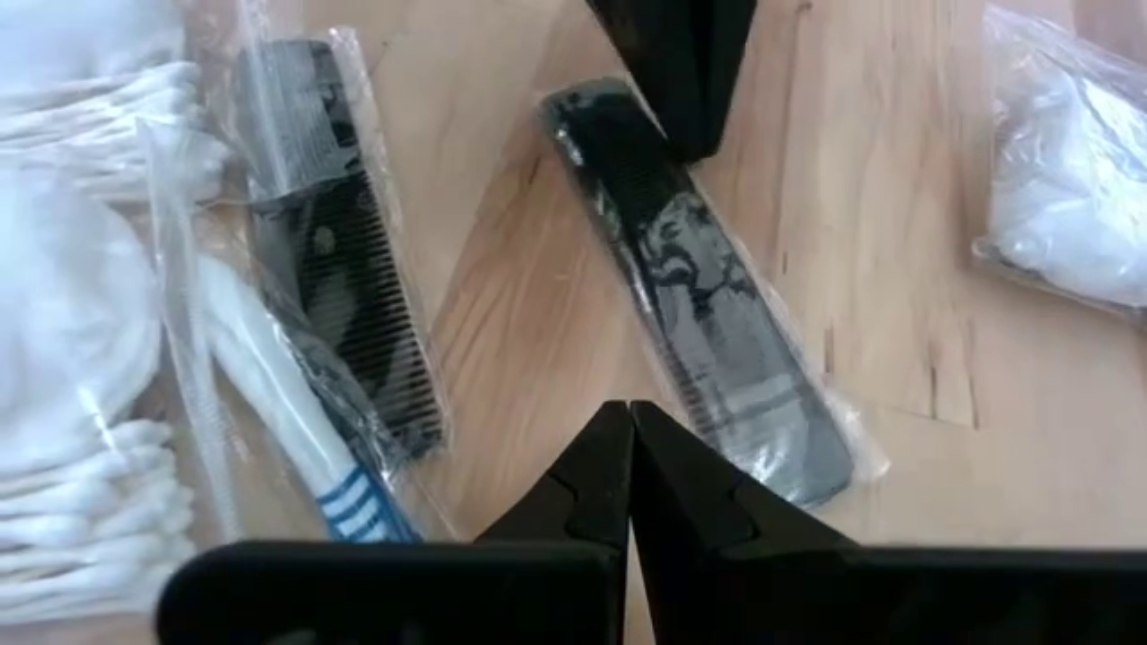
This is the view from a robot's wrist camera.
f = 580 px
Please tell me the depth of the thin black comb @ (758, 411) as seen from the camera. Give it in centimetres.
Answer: 13.2 cm.
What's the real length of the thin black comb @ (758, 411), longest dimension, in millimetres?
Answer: 127 mm.
